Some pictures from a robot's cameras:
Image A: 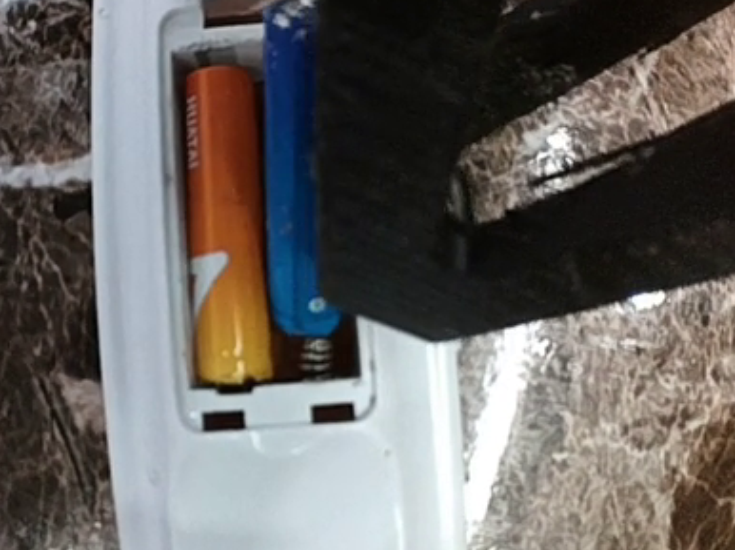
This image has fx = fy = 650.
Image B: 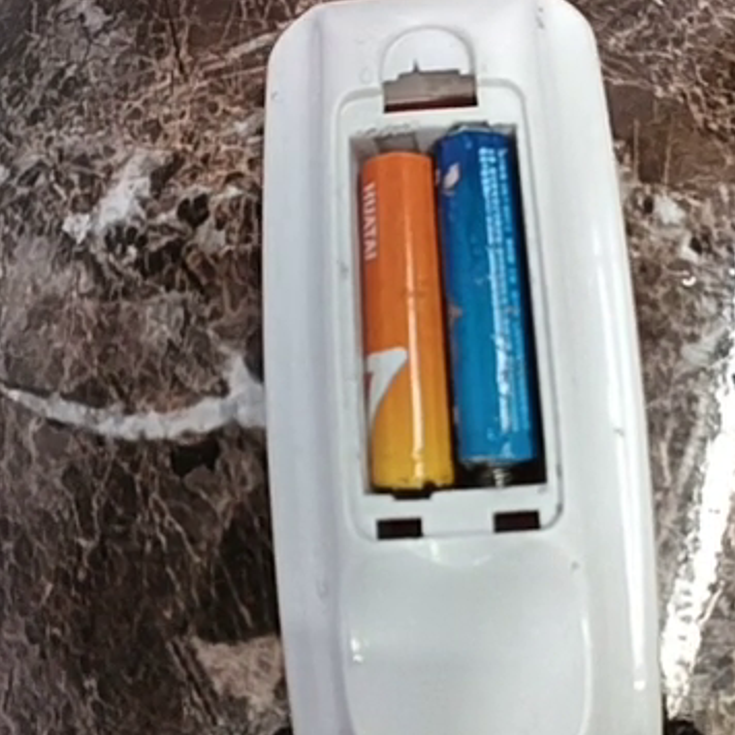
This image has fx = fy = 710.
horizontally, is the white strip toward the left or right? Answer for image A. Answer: left
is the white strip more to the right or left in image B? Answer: right
